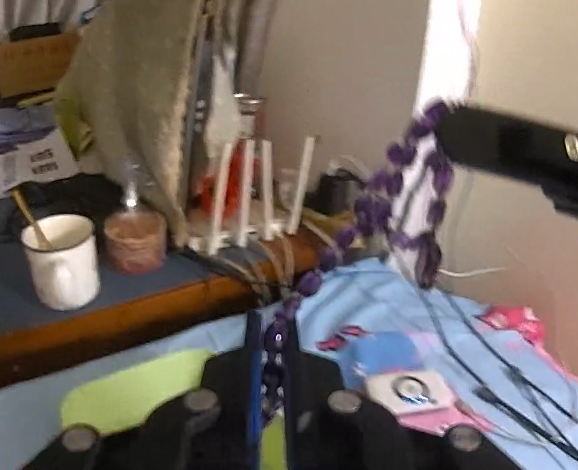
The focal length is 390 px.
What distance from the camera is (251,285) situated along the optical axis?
0.544m

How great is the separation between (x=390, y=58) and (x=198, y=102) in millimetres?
314

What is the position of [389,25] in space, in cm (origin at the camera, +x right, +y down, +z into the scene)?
(16.4, -33.4, 54.5)

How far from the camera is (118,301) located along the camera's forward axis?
0.438 m

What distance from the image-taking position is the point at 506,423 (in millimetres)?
365

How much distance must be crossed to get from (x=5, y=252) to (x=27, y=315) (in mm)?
177

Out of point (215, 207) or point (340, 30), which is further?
point (340, 30)

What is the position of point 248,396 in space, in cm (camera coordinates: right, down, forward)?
(-0.9, 3.9, 8.9)

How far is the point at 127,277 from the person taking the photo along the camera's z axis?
48.2cm

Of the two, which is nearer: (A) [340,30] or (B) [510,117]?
(B) [510,117]

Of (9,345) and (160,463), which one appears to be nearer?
(160,463)

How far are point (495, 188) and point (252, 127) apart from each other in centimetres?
45.2

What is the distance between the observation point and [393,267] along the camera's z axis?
2.183 feet

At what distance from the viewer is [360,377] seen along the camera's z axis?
0.427 metres

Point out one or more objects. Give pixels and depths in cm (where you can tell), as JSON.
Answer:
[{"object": "desk", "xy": [110, 322], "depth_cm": 43.0}, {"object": "purple bead necklace", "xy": [389, 189]}, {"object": "white mug", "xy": [63, 262], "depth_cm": 36.9}]

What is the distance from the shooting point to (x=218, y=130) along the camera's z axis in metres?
0.577

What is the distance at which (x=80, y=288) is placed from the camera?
0.401 meters

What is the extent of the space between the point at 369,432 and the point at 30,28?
1.578 meters
